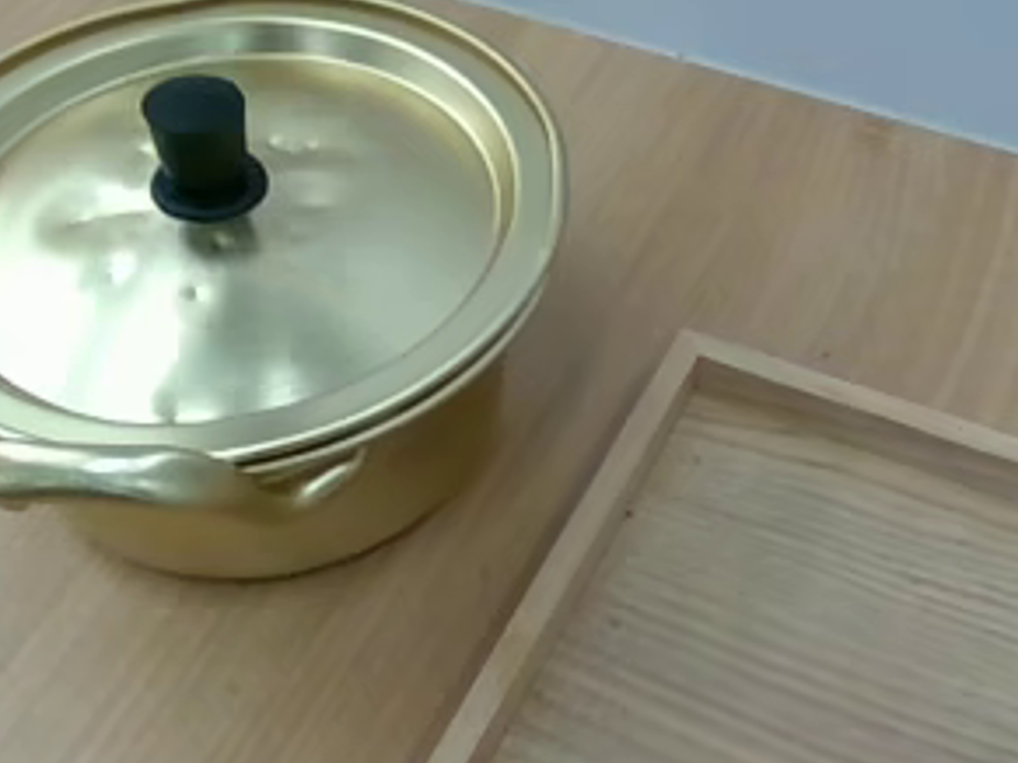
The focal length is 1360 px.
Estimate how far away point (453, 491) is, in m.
0.366
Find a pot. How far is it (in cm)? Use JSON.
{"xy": [211, 253], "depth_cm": 31.1}
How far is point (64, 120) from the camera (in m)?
0.350
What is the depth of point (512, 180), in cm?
33.8
